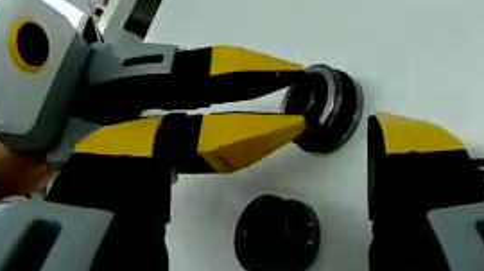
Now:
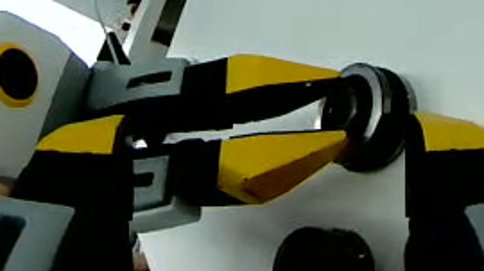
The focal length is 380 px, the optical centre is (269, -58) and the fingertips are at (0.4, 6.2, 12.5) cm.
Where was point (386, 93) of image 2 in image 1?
[339, 91]
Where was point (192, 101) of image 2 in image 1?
[179, 80]
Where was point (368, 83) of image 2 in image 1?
[325, 80]
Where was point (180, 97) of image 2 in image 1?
[169, 76]
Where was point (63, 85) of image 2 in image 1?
[68, 58]
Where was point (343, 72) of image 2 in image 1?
[306, 69]
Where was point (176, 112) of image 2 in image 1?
[165, 88]
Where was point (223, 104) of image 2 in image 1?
[207, 86]
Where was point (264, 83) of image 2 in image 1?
[241, 69]
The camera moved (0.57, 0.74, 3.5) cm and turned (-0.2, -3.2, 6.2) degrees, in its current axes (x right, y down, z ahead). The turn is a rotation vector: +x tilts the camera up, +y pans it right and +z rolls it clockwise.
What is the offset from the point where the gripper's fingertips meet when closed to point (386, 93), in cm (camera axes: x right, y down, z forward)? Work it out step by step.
Same point in image 1: (339, 91)
Lens distortion: too large to triangulate
Estimated depth ≈ 12.4 cm
Right of the camera ≈ 4.2 cm
Down from the camera ≈ 5.4 cm
Offset = (right, down, depth) - fingertips = (4.2, 5.4, 12.4) - (0.4, 6.2, 12.5) = (3.8, -0.8, -0.1) cm
If I closed now, would that point be between the fingertips? maybe
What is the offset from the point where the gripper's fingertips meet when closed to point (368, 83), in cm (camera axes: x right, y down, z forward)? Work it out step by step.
Same point in image 1: (325, 80)
Lens distortion: too large to triangulate
Estimated depth ≈ 13.2 cm
Right of the camera ≈ 3.7 cm
Down from the camera ≈ 5.3 cm
Offset = (right, down, depth) - fingertips = (3.7, 5.3, 13.2) - (0.4, 6.2, 12.5) = (3.3, -0.9, 0.7) cm
If I closed now, would that point be between the fingertips? maybe
